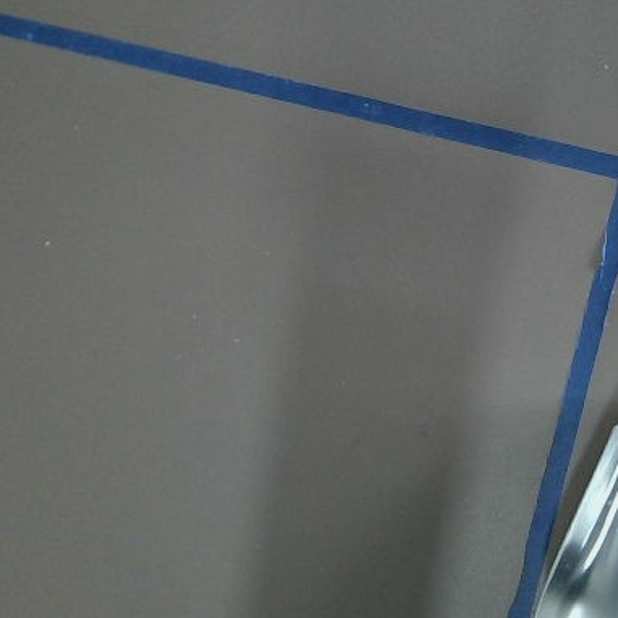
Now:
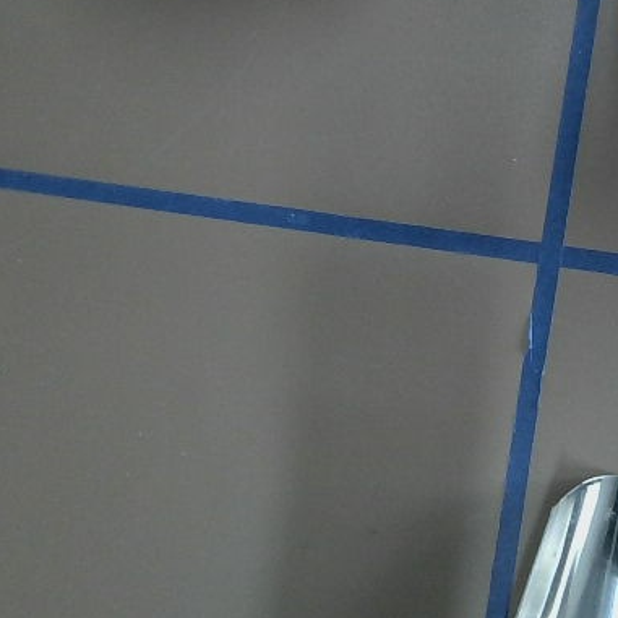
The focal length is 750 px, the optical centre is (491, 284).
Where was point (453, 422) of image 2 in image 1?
[515, 333]
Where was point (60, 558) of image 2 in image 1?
[107, 433]
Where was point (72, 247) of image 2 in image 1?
[132, 118]
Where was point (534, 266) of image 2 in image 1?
[614, 181]
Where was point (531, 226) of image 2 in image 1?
[615, 139]
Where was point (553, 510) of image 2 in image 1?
[614, 430]
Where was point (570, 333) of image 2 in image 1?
out of view
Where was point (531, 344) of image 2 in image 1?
[603, 261]
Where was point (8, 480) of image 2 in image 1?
[57, 352]
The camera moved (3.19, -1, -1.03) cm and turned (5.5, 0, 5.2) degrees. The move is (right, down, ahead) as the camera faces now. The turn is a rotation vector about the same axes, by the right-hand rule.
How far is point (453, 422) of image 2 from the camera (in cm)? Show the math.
Match in image 1: (515, 333)
Lens distortion: small
Without the rotation = (515, 333) rotated by (-5.5, 0, -5.2) degrees = (523, 403)
Disparity in x = 523 - 453 = 70 px
Pixels from centre = 523 - 491 = 32 px
Depth = (focal length * move right - pixels from centre * move ahead) / disparity = (750 * 3.19 - 32 * (-1.03)) / 70 = (2392.5 - (-32.96)) / 70 = 2425.46 / 70 = 34.6 cm
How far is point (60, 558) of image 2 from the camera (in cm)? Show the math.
Match in image 1: (107, 433)
Lens distortion: small
Without the rotation = (107, 433) rotated by (-5.5, 0, -5.2) degrees = (116, 545)
Disparity in x = 116 - 60 = 56 px
Pixels from centre = 116 - 491 = -375 px
Depth = (focal length * move right - pixels from centre * move ahead) / disparity = (750 * 3.19 - (-375) * (-1.03)) / 56 = (2392.5 - 386.25) / 56 = 2006.25 / 56 = 35.8 cm
